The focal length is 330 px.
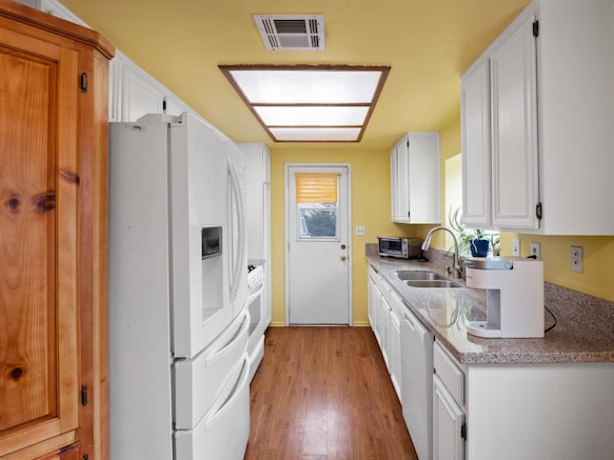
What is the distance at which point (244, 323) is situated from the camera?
1836 mm

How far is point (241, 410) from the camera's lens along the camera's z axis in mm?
1794

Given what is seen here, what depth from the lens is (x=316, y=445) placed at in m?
2.04

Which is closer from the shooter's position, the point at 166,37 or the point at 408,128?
the point at 166,37

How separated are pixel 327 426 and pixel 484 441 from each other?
4.17ft

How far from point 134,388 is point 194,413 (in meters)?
0.24

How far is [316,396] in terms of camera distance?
8.49 feet

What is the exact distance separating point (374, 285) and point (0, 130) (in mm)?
3135

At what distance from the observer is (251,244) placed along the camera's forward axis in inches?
151

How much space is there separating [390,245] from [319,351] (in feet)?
4.71

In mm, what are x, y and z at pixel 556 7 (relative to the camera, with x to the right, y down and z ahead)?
(967, -860, 1275)

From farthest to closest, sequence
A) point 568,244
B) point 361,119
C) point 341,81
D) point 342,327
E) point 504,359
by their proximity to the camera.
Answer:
point 342,327, point 361,119, point 341,81, point 568,244, point 504,359

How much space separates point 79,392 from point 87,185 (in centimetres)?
65

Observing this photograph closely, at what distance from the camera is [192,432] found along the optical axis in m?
1.22

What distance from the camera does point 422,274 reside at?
3.06m

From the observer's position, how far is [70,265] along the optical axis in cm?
101

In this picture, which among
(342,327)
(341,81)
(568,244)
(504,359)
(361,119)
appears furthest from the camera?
(342,327)

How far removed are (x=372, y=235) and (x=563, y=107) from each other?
3.08 m

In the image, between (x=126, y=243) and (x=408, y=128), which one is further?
(x=408, y=128)

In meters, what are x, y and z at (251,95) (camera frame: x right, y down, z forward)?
(-0.39, -0.94, 2.30)

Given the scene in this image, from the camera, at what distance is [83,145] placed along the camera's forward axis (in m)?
1.03

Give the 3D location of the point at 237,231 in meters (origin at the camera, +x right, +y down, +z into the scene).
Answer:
(-0.34, 0.01, 1.62)

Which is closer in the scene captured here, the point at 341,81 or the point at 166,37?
the point at 166,37
